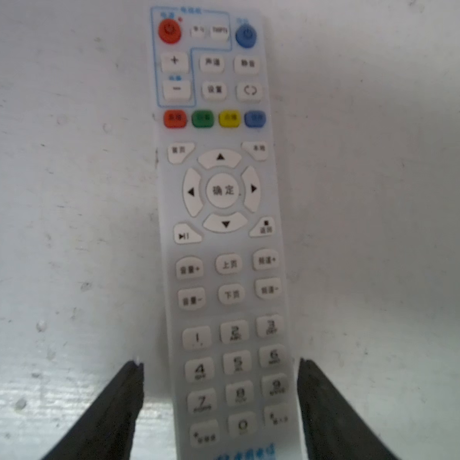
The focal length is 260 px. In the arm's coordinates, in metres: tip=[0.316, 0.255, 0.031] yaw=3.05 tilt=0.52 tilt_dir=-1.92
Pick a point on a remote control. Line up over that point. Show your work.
Remote control: at (234, 388)
Spot straight below the gripper: (216, 368)
Offset right in the picture ≈ 0.007 m
Offset up in the picture ≈ -0.007 m
Picture right, in the arm's axes = (cos(yaw), sin(yaw)) = (cos(3.05), sin(3.05)) = (-0.996, 0.091)
Picture up, in the arm's axes = (-sin(yaw), cos(yaw)) = (-0.091, -0.996)
Move = offset right × picture right + offset up × picture up = 0.007 × (-0.996, 0.091) + (-0.007) × (-0.091, -0.996) = (-0.006, 0.008) m
New position = tip + move = (0.316, 0.255) + (-0.006, 0.008) = (0.310, 0.263) m
Length of the move = √((-0.006)² + 0.008²) = 0.010 m
Already lined up (within 0.02 m)? 0.010 < 0.02, so yes
